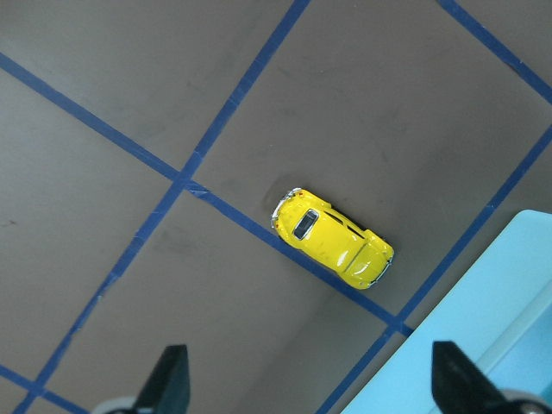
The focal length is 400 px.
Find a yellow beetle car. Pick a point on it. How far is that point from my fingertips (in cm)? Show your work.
Where the fingertips would meet: pixel (308, 354), depth ≈ 16.0 cm
Yellow beetle car: pixel (305, 220), depth ≈ 31.7 cm
Ahead = object depth − fingertip depth = 31.7 − 16.0 = 15.7 cm
Right of the fingertips ≈ 0.9 cm
Down from the fingertips ≈ -4.7 cm
Distance = √(ahead² + right² + down²) = √(15.7² + 0.9² + (-4.7)²) = 16.4 cm
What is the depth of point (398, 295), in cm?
37.3
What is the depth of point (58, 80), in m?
0.309
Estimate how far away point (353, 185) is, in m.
0.346
